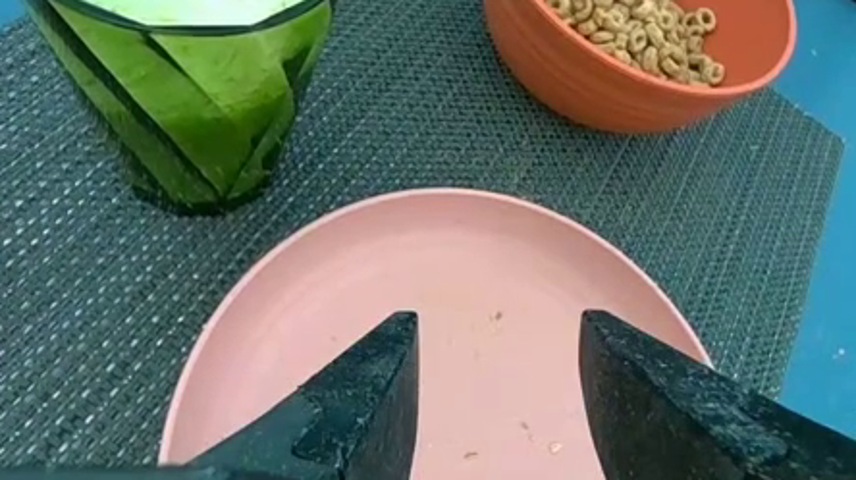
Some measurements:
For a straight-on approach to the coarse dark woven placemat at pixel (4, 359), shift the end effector 152 mm left and 49 mm down.
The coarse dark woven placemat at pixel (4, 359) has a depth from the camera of 199 mm.
